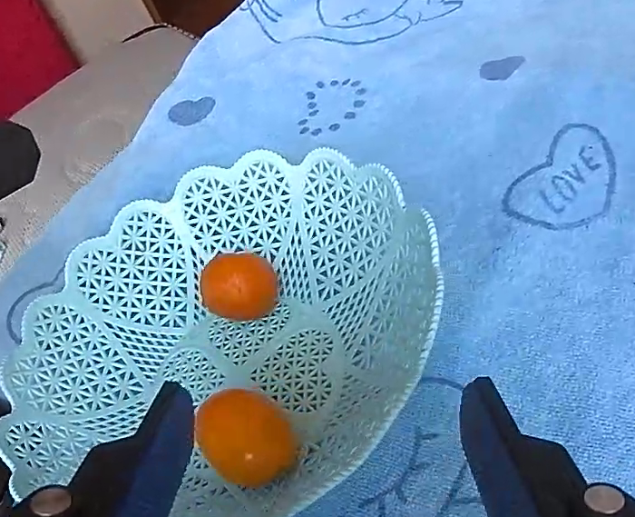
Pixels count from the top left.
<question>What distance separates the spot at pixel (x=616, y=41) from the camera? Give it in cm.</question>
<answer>33.3 cm</answer>
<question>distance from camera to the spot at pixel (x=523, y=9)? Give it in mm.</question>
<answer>413 mm</answer>
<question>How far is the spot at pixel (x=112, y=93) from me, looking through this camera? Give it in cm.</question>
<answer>187.8 cm</answer>
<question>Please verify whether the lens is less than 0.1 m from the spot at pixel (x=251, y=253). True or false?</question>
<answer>False</answer>
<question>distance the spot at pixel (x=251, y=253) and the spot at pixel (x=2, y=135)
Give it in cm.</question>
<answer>16.5 cm</answer>
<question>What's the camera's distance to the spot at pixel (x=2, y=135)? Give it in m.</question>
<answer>0.128 m</answer>
